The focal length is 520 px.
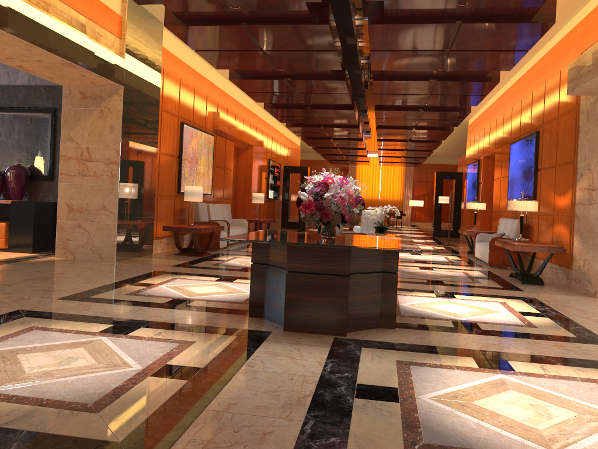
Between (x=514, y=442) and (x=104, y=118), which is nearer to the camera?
(x=514, y=442)

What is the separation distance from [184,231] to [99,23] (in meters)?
3.57

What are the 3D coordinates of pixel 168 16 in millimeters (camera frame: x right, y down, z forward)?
(-1704, -2440, 6756)

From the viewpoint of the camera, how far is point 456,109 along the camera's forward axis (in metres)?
11.8

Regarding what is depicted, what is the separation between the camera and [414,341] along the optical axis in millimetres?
4121

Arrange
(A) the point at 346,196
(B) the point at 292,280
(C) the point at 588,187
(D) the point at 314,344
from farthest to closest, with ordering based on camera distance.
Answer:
(C) the point at 588,187 → (A) the point at 346,196 → (B) the point at 292,280 → (D) the point at 314,344

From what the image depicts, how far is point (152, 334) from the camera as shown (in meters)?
3.96

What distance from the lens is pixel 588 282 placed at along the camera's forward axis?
23.2ft

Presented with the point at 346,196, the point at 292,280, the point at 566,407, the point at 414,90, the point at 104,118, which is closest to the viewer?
the point at 566,407

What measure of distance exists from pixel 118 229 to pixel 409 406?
6.38 metres

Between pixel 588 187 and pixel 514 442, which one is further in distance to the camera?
pixel 588 187

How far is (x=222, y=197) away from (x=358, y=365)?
34.2 feet

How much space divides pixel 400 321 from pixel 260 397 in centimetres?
234

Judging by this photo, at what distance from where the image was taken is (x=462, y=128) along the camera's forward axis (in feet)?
65.2

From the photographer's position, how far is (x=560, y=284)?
7923 mm

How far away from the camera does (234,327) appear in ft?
14.1

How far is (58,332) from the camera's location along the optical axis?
3.89 meters

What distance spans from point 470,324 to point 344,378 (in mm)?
2152

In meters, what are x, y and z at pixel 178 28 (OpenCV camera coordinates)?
(-1.59, -2.31, 6.85)

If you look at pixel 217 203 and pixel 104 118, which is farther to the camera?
pixel 217 203

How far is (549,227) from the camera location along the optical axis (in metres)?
8.67

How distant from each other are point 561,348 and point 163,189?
24.7 feet

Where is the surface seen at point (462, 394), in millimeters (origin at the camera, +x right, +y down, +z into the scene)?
(945, 1101, 2984)
